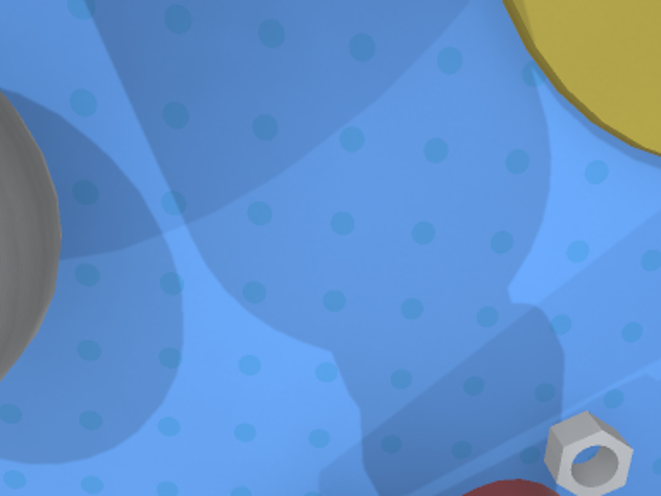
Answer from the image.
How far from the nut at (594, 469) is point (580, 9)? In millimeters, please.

Roughly 79 mm.

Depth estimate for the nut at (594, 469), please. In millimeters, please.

It's 89 mm away.

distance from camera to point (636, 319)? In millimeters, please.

Its depth is about 85 mm.

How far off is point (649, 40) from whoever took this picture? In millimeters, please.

72 mm or so.

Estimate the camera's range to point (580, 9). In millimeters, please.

About 72 mm.

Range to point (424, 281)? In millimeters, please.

Somewhere near 86 mm.

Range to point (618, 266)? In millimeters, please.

It's about 83 mm away.

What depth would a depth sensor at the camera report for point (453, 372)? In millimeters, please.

Its depth is about 89 mm.

